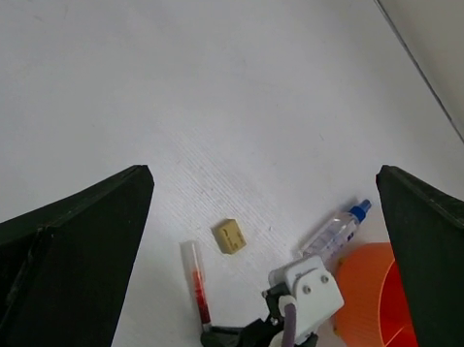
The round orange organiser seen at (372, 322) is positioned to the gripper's right.
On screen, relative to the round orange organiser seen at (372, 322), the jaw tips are higher.
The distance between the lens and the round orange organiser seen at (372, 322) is 16.2 in.
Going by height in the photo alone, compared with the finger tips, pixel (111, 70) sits higher.
